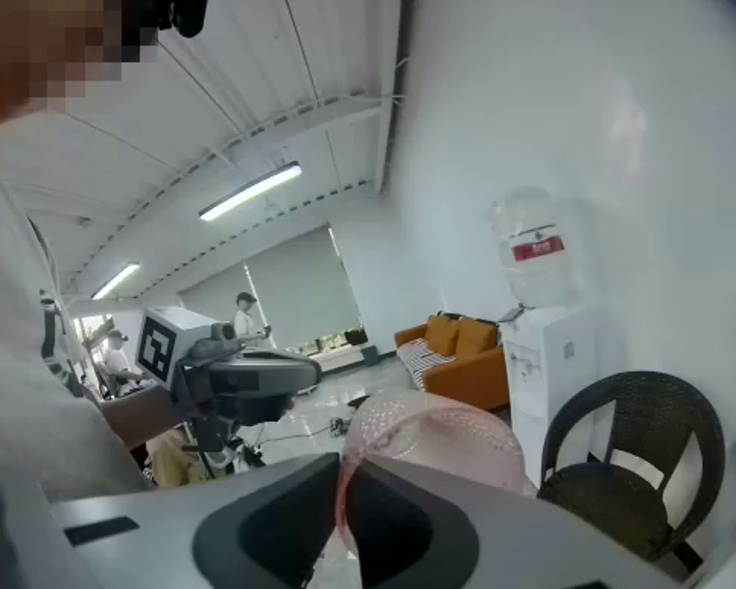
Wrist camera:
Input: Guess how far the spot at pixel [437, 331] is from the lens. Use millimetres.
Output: 2394 millimetres
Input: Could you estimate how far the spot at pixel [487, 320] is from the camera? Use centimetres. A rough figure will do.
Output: 174 centimetres
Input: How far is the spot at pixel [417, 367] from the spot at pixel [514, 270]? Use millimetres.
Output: 1385 millimetres
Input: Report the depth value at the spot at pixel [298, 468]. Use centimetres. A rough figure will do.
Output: 7 centimetres
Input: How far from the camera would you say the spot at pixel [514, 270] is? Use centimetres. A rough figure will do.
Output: 84 centimetres
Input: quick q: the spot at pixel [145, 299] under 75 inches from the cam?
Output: no
